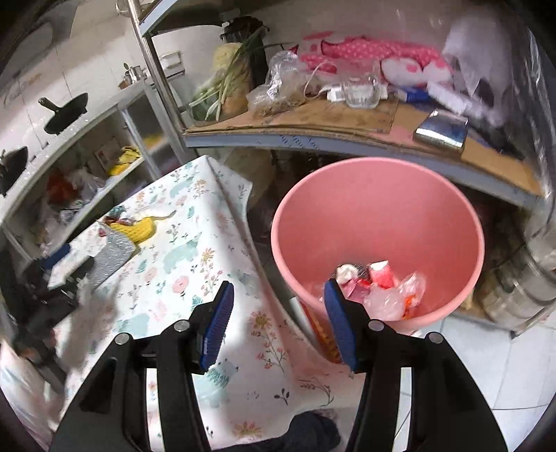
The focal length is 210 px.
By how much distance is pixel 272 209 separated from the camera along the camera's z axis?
763mm

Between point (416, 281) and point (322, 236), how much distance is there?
0.162 meters

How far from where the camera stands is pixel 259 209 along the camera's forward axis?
0.690 meters

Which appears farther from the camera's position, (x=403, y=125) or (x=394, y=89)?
(x=394, y=89)

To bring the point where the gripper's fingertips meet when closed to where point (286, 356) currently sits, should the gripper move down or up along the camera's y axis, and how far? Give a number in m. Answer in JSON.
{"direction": "down", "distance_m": 0.055}

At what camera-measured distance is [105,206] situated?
1020mm

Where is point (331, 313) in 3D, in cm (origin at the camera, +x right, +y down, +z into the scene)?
(2.7, 4.3, 10.2)

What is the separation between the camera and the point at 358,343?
0.068 meters

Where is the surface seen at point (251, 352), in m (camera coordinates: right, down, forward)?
(-0.020, 0.088, 0.135)

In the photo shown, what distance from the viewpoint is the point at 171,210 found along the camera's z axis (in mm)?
307

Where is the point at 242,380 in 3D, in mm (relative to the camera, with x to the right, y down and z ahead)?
(-25, 105, 120)

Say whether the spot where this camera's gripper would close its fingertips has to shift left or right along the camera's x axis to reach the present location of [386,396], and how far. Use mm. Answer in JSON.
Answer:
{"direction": "right", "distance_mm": 30}

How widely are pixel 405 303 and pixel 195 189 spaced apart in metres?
0.352

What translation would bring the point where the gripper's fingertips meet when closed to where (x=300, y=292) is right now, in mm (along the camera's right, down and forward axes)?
(15, 10, 25)

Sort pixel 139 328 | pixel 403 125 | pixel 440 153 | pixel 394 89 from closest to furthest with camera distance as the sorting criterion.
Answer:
1. pixel 139 328
2. pixel 440 153
3. pixel 403 125
4. pixel 394 89

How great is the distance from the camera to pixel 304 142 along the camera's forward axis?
13.65 inches

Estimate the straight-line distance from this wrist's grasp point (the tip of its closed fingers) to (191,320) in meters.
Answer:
0.062

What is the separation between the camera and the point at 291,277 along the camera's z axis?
0.166 metres

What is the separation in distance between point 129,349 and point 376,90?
1.372ft

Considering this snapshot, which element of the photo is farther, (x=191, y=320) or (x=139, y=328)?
(x=139, y=328)

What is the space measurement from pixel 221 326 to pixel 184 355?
0.098 ft

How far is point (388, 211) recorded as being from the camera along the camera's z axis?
28.0cm

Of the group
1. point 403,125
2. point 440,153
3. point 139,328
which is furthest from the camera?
point 403,125

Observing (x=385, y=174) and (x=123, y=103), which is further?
(x=123, y=103)

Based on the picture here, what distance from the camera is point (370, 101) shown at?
0.299 m

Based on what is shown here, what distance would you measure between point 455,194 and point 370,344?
0.216m

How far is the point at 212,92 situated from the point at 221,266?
43.7 centimetres
